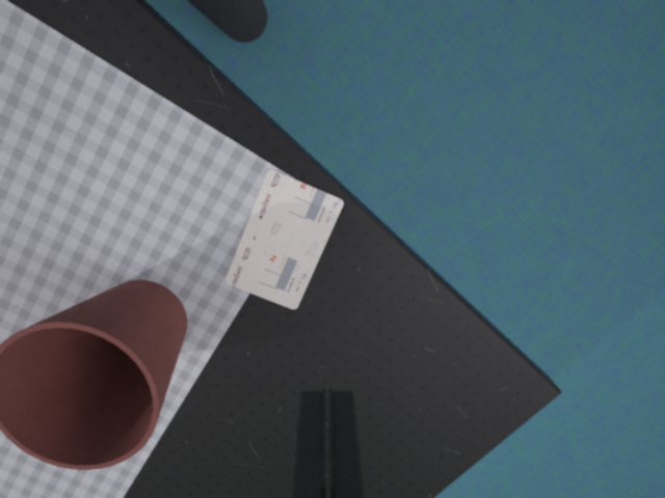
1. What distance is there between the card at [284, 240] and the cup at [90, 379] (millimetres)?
Around 153 millimeters
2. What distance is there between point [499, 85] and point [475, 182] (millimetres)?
Around 188 millimeters
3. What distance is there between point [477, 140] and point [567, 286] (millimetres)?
Around 387 millimeters
